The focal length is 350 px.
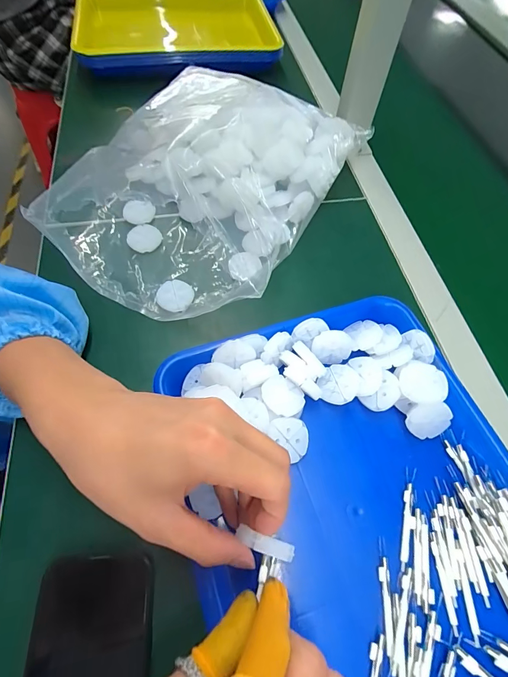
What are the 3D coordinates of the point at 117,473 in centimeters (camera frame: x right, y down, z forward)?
(-7.2, 7.2, 18.6)

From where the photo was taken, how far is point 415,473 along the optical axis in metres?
0.28

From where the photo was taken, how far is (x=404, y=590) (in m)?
0.24

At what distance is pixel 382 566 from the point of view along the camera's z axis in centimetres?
24.6

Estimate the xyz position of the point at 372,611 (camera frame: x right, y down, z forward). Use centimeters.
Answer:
(8.0, 18.4, 23.6)

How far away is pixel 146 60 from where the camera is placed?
58.2 cm

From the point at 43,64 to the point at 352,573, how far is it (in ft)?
4.57

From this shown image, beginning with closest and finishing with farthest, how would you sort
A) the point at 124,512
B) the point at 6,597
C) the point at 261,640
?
the point at 261,640
the point at 124,512
the point at 6,597

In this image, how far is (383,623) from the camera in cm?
23.2

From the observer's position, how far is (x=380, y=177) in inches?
20.75

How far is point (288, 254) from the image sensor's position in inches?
15.50

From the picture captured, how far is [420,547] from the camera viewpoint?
9.97 inches

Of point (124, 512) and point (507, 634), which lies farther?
point (507, 634)

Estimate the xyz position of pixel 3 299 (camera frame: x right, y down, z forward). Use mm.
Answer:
(-193, -30, 269)

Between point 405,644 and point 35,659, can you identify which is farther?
point 35,659

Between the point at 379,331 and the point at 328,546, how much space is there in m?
0.18

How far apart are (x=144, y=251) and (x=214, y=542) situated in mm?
312

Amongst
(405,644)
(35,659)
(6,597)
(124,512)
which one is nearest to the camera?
(124,512)

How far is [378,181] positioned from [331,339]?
1.143ft

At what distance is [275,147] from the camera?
427mm

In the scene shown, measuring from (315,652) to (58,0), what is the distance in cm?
153.0

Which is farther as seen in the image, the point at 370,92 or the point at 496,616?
the point at 370,92

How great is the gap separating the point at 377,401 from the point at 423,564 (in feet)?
0.39
